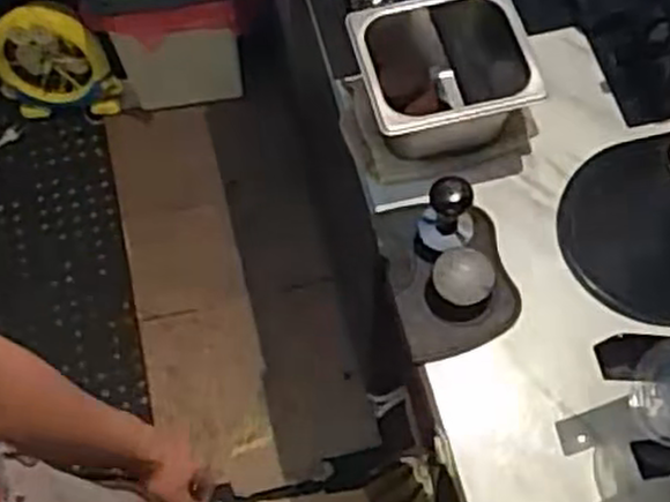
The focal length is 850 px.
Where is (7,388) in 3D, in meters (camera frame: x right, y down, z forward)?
(-0.224, 0.094, 0.575)

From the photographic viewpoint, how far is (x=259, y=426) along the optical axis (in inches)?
62.89

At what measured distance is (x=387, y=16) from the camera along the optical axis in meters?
0.928

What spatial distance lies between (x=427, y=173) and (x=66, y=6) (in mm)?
1060

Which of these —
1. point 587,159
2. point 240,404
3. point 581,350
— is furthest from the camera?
point 240,404

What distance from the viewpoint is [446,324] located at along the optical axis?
0.857 meters

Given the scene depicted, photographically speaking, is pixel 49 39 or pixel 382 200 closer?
pixel 382 200

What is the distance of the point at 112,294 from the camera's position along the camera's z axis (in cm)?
170.1

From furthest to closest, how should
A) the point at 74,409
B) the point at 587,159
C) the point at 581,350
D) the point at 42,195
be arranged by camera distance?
the point at 42,195
the point at 587,159
the point at 581,350
the point at 74,409

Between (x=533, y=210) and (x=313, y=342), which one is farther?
(x=313, y=342)

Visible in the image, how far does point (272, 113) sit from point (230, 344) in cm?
46.7

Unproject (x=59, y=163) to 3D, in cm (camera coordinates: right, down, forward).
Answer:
(-58.8, -18.6, 182.8)

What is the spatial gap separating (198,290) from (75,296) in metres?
0.243

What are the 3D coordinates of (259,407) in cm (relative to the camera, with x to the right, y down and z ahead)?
(-14.5, 30.1, 161.5)

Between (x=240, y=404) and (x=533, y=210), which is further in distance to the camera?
(x=240, y=404)

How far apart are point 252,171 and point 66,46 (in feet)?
1.463

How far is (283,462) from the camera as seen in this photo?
1563 mm

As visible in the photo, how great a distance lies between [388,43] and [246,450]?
0.891m

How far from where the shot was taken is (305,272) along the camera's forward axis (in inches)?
66.66

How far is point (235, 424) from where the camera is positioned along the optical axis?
5.220ft

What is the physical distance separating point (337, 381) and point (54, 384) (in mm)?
1049

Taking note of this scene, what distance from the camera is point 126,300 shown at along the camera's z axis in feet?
5.540

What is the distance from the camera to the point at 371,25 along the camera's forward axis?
0.924 meters
